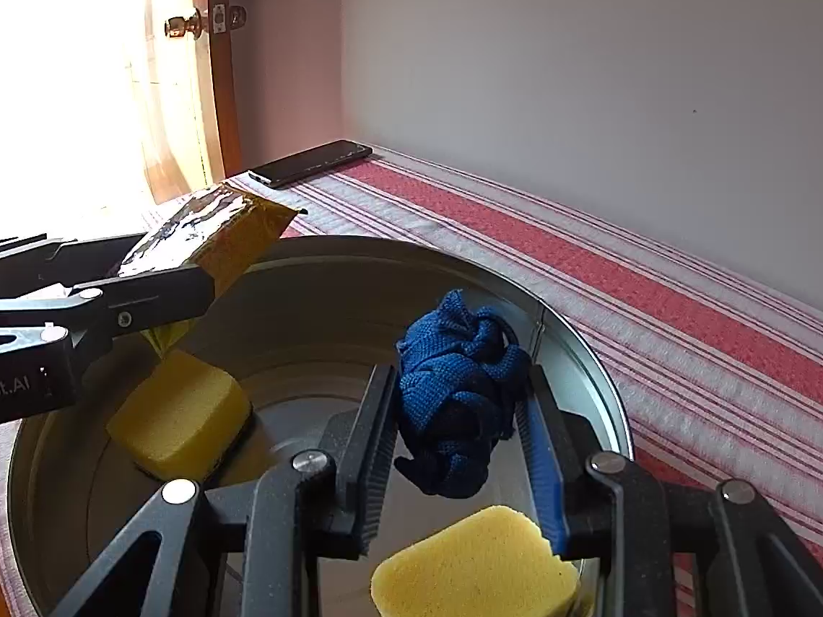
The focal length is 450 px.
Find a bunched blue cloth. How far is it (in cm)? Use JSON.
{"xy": [458, 402], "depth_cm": 9.9}
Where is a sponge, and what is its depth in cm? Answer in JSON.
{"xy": [476, 589], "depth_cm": 12.2}
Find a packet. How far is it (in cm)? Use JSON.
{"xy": [212, 236], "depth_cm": 14.8}
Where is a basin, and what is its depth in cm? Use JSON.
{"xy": [580, 344], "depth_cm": 19.0}
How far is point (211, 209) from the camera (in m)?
0.161
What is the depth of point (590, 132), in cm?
43.1
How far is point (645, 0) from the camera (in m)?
0.333
